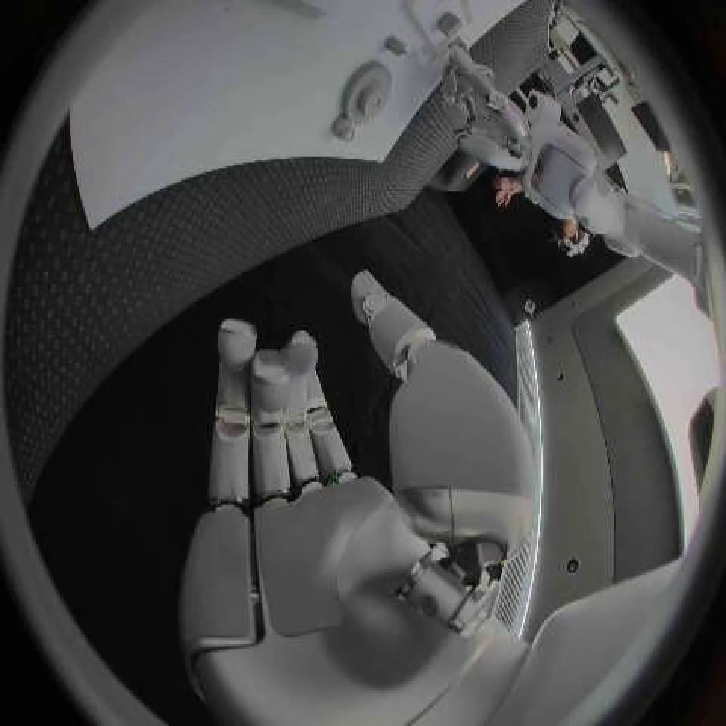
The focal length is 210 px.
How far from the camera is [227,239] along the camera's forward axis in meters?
0.186

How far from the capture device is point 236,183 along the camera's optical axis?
0.140 m

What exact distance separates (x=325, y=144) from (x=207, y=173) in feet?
0.440

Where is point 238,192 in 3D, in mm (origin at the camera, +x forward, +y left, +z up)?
(150, 116, 131)

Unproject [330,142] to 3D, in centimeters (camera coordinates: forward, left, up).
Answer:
(18.1, 3.2, 20.2)

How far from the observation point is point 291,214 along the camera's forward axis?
24.8cm

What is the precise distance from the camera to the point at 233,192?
14.6cm

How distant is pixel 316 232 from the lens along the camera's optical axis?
350 mm

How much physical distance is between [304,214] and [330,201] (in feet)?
0.185

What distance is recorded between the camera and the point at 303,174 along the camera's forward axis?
0.201 meters

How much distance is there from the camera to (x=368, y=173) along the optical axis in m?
0.306

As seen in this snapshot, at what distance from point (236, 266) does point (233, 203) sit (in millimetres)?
95

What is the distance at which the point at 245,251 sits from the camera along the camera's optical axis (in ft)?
0.755

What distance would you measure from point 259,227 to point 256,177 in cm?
6.8

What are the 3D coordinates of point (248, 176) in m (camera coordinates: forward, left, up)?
(0.144, 0.103, 0.140)

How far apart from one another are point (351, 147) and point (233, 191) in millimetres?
162

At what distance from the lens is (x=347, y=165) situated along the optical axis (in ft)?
0.809
